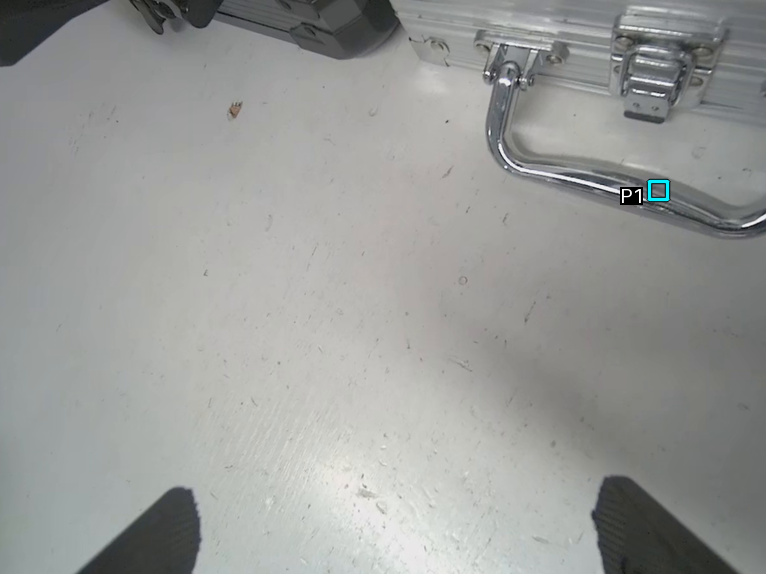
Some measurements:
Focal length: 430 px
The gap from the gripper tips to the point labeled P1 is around 137 mm.
